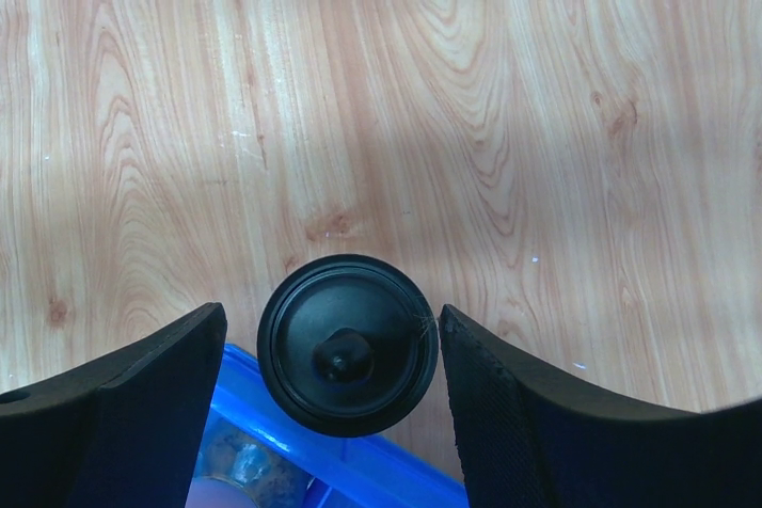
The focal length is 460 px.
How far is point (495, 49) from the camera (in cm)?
27.2
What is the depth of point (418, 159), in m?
0.269
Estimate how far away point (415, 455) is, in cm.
25.5
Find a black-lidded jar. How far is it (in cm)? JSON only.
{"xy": [346, 343], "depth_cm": 12.3}
